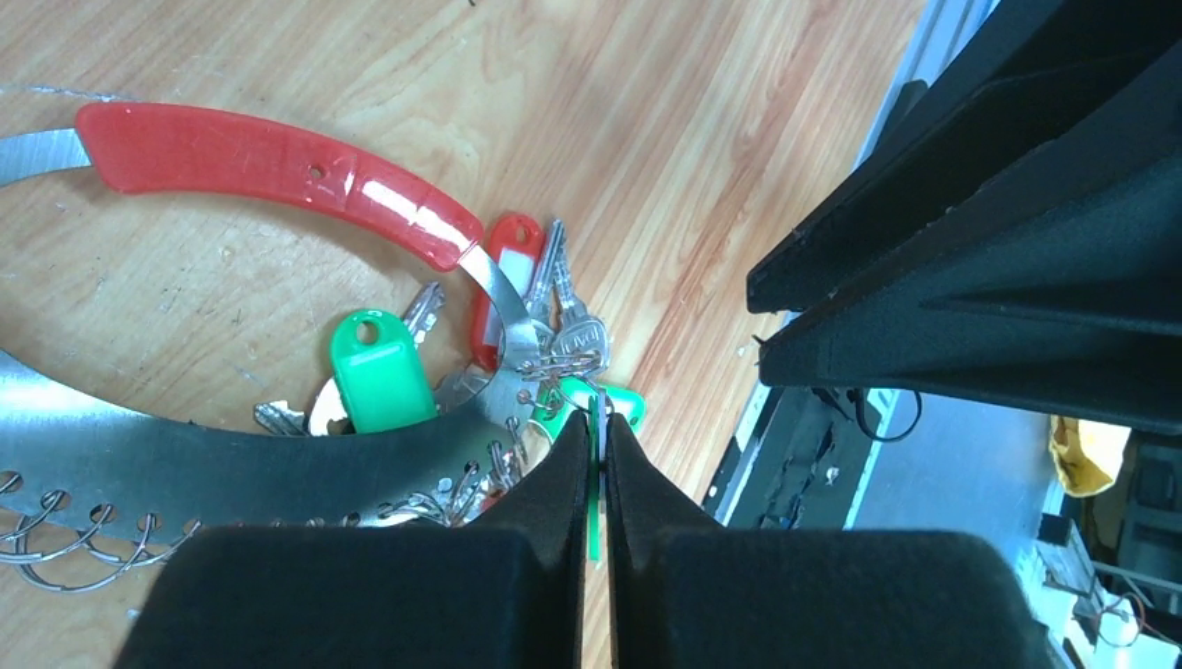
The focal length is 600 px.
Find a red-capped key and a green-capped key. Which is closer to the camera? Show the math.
Red-capped key: pixel (515, 243), depth ≈ 18.7 cm
Green-capped key: pixel (388, 400), depth ≈ 15.7 cm
Comparison: 15.7 < 18.7
Closer to the camera: green-capped key
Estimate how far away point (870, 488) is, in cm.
36.0
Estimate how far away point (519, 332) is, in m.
0.179
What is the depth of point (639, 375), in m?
0.230
